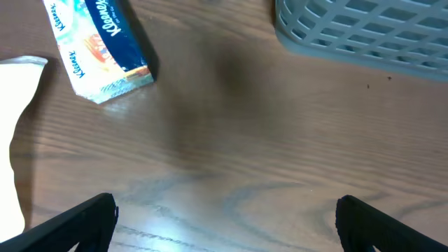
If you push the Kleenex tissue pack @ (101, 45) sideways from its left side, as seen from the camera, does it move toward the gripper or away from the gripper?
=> toward the gripper
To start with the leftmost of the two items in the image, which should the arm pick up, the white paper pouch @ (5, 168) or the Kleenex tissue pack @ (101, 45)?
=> the white paper pouch
